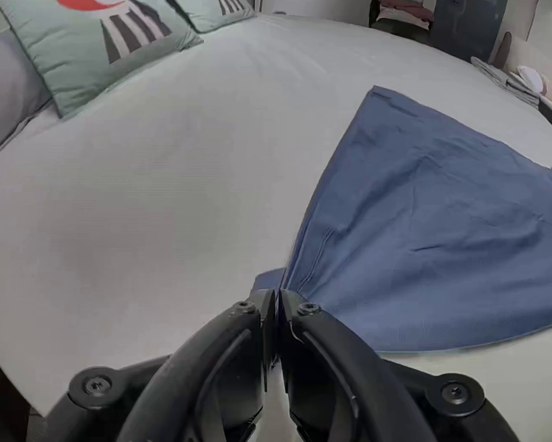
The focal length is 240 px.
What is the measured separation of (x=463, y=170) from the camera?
0.236 m

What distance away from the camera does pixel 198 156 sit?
0.233 meters

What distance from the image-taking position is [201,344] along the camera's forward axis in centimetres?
7.0

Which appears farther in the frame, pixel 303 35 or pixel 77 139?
pixel 303 35

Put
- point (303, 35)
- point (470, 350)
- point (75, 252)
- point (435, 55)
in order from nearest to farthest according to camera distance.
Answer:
1. point (470, 350)
2. point (75, 252)
3. point (303, 35)
4. point (435, 55)

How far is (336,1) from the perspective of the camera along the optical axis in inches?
65.98

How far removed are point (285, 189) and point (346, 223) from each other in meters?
0.062

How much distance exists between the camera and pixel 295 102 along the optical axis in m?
0.306

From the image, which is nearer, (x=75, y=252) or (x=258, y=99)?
(x=75, y=252)

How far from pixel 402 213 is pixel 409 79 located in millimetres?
433

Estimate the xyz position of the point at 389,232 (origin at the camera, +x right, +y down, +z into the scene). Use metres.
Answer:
(0.093, 0.011, 0.186)

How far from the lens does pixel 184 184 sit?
0.692 feet

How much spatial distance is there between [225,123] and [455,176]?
0.283 metres

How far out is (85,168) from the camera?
0.219 metres

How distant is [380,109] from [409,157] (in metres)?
0.113

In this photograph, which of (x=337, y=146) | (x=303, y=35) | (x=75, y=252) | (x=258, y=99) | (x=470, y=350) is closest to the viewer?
(x=470, y=350)

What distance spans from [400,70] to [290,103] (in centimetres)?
38.0

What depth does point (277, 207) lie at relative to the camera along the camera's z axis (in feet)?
0.657

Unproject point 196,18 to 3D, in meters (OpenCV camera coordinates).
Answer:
(-0.261, -0.627, 0.555)

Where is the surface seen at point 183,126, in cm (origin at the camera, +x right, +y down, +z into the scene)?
(-11.2, -11.1, 26.3)

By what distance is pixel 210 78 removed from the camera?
0.350 meters

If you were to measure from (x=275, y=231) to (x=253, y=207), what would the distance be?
3.0 cm
